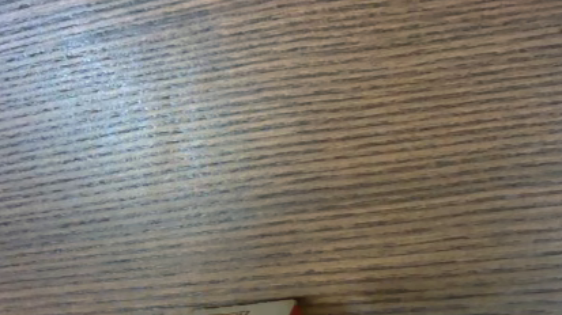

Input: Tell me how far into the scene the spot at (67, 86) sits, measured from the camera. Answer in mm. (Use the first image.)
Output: It's roughly 116 millimeters from the lens.
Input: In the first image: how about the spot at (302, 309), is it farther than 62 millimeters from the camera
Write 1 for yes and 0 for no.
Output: 1
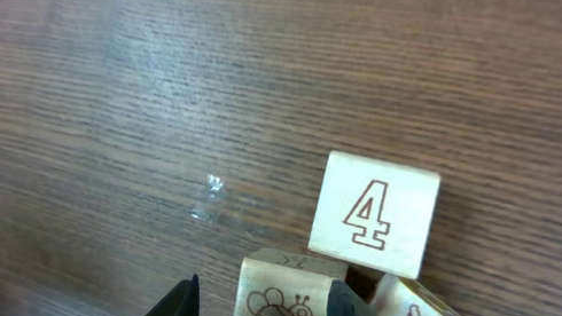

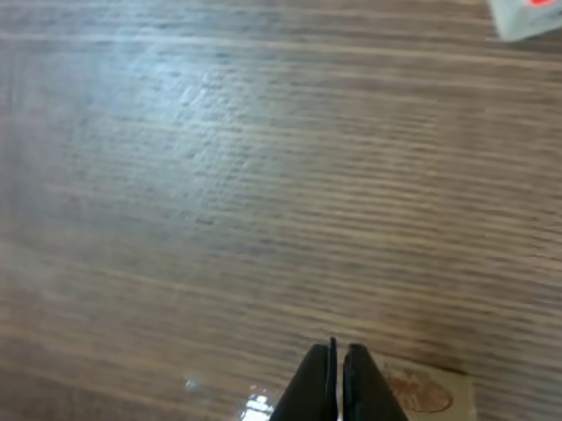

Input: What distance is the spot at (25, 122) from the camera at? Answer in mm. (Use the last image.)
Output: 154 millimeters, roughly.
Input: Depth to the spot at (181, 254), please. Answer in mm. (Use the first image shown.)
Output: The depth is 116 millimeters.
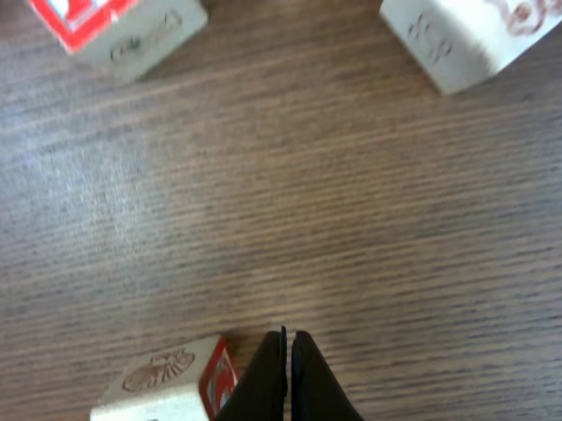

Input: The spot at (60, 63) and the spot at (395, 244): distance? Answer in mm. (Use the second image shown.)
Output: roughly 166 millimeters
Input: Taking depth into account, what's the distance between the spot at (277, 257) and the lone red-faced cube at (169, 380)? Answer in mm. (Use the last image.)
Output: Around 45 millimeters, point to point.
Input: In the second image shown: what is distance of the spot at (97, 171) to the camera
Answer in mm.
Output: It's about 160 millimeters away.
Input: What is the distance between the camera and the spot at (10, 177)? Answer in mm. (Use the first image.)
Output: It's 124 millimeters away.
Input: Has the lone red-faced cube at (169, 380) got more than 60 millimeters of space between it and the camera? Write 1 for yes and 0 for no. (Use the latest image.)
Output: 1
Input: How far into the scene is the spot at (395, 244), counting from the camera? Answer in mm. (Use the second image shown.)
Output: Approximately 101 millimeters.
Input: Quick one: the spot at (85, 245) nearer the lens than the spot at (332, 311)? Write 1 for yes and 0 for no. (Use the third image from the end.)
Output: 0
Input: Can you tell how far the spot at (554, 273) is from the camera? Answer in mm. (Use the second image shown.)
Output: Estimated at 118 millimeters.
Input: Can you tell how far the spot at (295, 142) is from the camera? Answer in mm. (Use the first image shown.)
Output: 105 millimeters from the camera.
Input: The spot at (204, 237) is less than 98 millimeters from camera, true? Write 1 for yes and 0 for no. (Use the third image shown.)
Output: 0
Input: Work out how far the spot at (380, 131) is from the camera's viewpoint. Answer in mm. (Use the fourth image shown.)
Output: Depth: 110 millimeters.
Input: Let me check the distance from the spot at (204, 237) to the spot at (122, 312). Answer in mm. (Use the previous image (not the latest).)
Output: My estimate is 37 millimeters.
